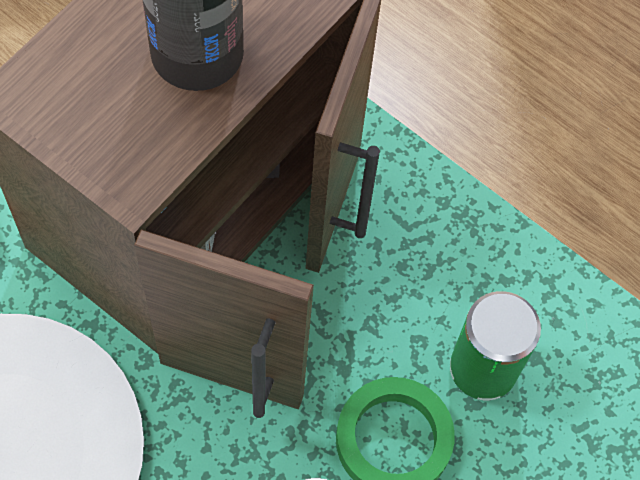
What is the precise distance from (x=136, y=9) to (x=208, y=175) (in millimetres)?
169

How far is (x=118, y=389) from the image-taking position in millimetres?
1234

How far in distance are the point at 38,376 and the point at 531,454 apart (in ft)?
1.541

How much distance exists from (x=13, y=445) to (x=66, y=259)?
0.585 ft

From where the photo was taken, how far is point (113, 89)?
3.474ft

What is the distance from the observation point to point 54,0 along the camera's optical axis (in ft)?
7.461

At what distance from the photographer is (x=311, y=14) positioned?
109.5 centimetres

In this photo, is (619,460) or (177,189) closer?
(177,189)

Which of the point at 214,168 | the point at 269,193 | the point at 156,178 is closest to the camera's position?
the point at 156,178

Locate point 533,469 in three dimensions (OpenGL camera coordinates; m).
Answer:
(0.199, -0.214, -1.234)

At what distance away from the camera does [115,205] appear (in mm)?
1016

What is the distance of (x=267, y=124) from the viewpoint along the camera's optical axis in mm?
1205

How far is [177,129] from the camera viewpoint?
3.433 feet

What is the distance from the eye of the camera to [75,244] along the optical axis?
115.7cm

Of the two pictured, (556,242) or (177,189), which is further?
(556,242)

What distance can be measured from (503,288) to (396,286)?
106 mm

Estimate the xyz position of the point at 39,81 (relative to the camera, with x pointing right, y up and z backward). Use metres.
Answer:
(-0.225, 0.127, -1.059)

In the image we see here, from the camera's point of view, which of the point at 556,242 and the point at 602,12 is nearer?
the point at 556,242

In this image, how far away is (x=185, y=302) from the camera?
3.551ft

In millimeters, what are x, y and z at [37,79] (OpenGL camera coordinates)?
(-227, 129, -1060)

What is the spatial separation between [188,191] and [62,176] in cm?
17.1

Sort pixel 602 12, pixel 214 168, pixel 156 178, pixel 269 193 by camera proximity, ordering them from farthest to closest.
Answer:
pixel 602 12 → pixel 269 193 → pixel 214 168 → pixel 156 178

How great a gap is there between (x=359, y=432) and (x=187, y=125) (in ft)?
1.191
